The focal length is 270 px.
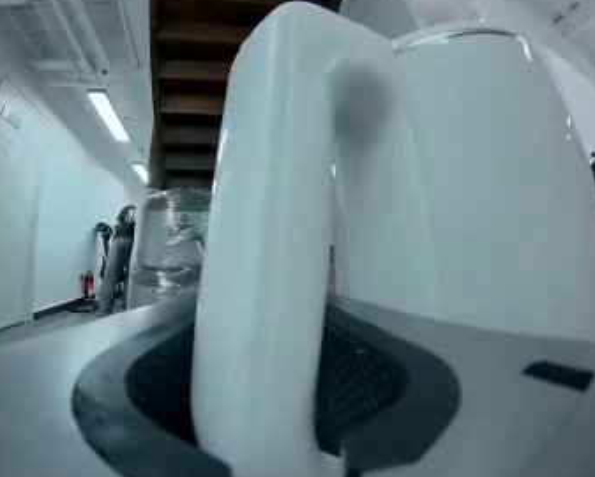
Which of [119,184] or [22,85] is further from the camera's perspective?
[119,184]

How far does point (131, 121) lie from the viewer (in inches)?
117.67

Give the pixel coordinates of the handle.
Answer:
[265, 288]

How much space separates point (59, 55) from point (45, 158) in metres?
1.124

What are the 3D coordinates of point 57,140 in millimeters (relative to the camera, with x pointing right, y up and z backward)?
(-2730, 940, -2178)

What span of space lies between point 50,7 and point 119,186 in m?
3.350

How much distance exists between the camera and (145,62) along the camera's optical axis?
1.775m

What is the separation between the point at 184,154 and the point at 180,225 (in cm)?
111.7

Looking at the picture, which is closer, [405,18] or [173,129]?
[405,18]

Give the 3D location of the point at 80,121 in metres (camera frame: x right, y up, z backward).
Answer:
(-2.897, 1.394, -2.611)

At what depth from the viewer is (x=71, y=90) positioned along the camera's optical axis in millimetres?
2061

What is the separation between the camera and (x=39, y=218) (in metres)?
2.097

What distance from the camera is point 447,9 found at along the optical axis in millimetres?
1497

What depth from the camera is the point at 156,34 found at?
1.213 m

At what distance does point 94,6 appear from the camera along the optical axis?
118.0cm

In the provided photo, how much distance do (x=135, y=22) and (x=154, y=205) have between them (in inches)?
56.56

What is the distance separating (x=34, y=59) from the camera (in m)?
1.357

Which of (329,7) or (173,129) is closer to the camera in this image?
(329,7)
